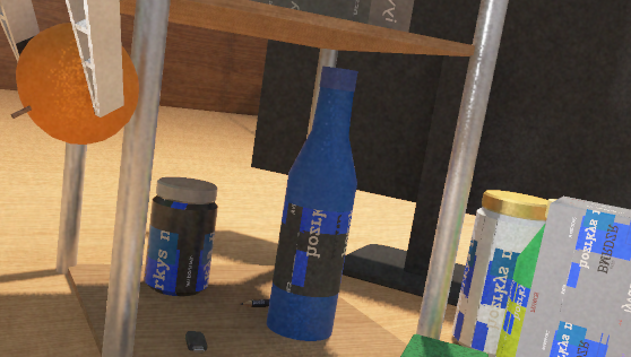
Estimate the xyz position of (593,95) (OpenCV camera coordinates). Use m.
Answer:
(0.309, -0.092, 0.755)

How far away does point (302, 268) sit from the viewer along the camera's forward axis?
0.55 m

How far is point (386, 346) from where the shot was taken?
0.58 m

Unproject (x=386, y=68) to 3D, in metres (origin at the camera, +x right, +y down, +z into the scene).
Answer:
(0.089, -0.139, 0.848)

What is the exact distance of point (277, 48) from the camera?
0.91 meters

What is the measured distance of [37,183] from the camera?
3.453 ft

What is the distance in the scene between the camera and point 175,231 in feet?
1.97

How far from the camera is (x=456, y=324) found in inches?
24.90

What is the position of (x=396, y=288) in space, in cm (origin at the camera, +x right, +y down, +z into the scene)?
(9.5, 13.0, 77.7)

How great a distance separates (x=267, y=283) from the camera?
27.65 inches

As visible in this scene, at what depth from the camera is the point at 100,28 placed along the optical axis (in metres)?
0.28

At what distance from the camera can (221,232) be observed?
92.3cm
